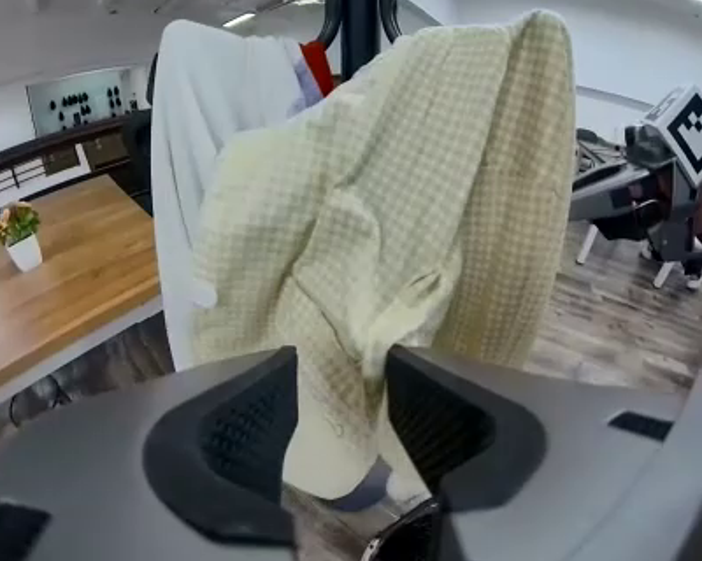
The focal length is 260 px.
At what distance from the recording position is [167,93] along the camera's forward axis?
114 millimetres

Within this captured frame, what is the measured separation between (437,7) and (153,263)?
178.01 inches

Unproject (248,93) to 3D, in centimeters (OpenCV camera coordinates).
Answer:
(-6.5, -11.4, 13.1)

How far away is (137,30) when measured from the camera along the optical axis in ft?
9.436

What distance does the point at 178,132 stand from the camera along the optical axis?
0.420 ft

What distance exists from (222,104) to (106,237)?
56.9 cm

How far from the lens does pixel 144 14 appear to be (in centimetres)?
275.6

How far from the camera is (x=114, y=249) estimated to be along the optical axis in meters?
0.424

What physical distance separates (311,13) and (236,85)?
570.1 cm

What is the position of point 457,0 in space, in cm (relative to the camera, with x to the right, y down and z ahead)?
(186.8, -447.1, 267.7)

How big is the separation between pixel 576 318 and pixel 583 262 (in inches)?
25.72

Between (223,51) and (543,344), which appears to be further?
(543,344)

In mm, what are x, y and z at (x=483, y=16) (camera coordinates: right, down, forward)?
(2243, -4079, 2668)

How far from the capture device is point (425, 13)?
2255 mm

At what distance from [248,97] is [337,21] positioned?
0.296 ft

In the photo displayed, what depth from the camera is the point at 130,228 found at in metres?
0.489

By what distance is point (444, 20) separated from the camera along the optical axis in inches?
104.57

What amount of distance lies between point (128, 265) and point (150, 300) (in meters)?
0.083

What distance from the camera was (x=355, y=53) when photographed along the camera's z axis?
0.480 feet
